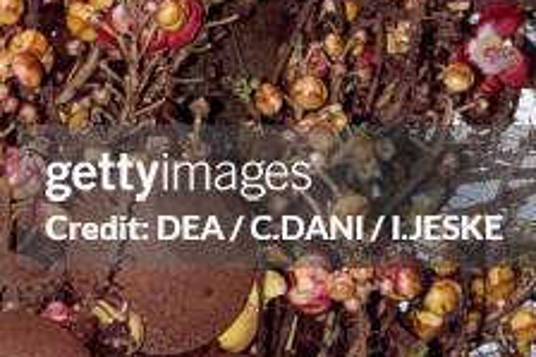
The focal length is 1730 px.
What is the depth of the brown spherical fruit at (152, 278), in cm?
140.5
